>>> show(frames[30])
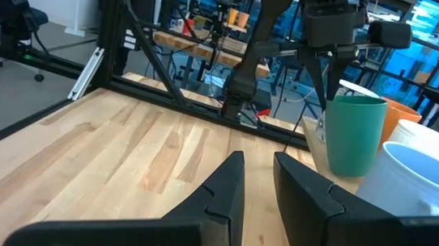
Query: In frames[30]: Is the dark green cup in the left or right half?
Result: Right
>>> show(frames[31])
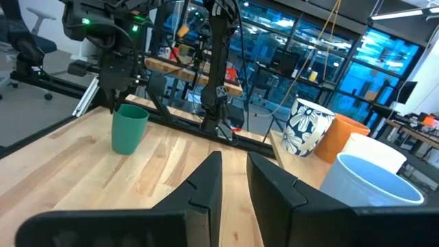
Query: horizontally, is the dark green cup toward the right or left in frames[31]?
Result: Left
